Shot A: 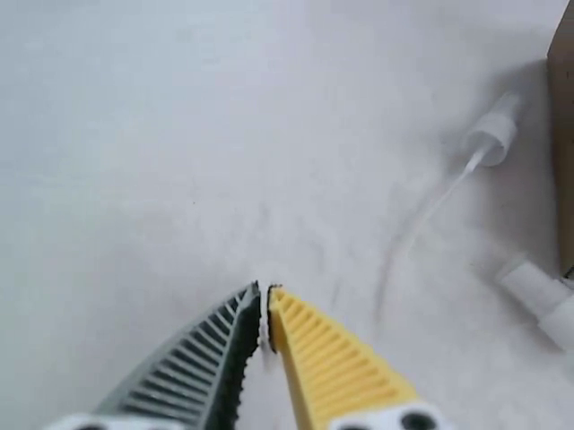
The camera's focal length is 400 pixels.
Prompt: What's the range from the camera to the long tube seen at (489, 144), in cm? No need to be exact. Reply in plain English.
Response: The depth is 21 cm.

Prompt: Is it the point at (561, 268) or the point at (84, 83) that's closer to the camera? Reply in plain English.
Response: Looks like the point at (561, 268).

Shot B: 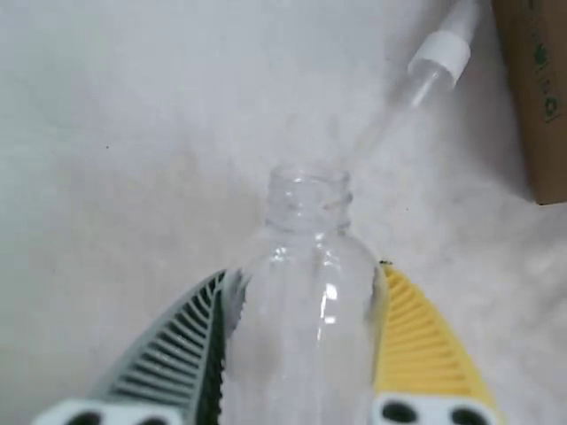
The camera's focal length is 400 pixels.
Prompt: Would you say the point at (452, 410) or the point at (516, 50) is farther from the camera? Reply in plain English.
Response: The point at (516, 50), by depth.

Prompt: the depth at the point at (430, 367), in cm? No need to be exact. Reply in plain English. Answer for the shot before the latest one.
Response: Maybe 17 cm.

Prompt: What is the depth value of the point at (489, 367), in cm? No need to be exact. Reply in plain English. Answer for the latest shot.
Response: It's 18 cm away.

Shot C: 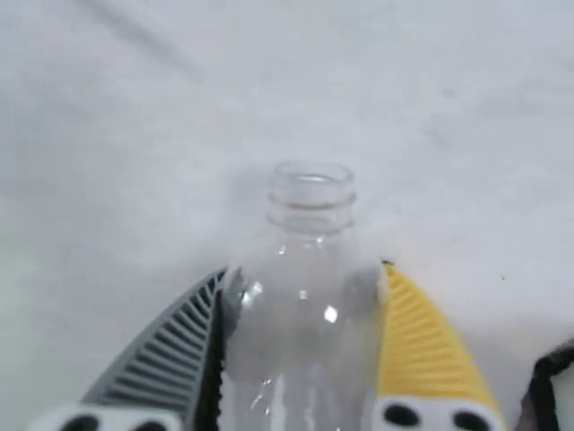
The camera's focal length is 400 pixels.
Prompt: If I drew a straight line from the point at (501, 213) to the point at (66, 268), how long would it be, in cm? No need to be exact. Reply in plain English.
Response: I'd say 14 cm.

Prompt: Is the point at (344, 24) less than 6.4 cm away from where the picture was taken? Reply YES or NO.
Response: NO

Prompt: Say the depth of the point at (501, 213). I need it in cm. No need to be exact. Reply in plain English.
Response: 11 cm, roughly.

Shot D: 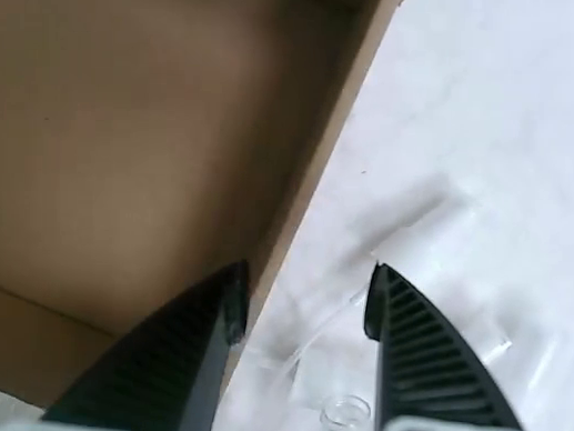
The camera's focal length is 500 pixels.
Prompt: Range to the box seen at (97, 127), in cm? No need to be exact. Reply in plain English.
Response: Depth: 19 cm.

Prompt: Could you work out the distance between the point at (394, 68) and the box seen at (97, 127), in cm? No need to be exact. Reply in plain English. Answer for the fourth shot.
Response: They're about 11 cm apart.

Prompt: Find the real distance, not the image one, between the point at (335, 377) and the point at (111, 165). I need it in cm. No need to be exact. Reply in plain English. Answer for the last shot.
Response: It comes to 12 cm.

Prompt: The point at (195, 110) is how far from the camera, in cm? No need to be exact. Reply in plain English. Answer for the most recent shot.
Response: Close to 19 cm.

